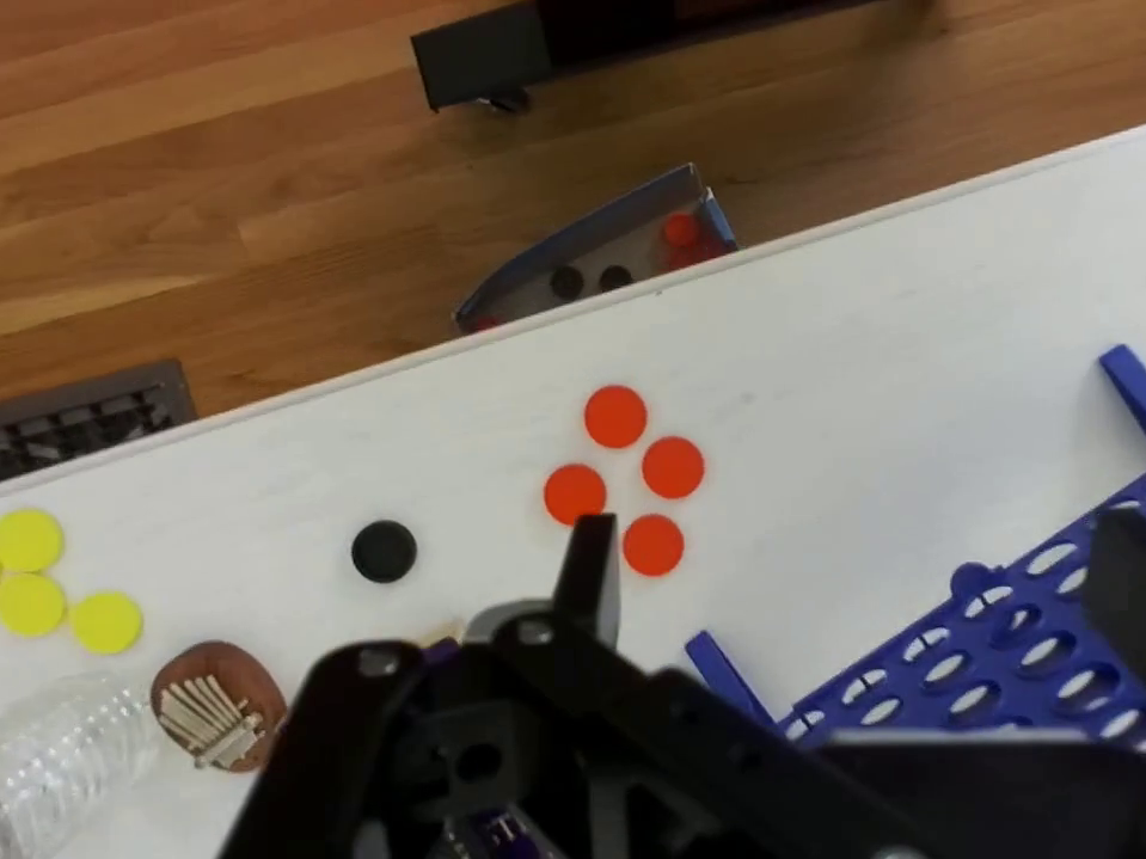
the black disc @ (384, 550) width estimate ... 3.5 centimetres.
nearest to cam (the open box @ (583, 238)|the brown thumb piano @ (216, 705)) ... The brown thumb piano.
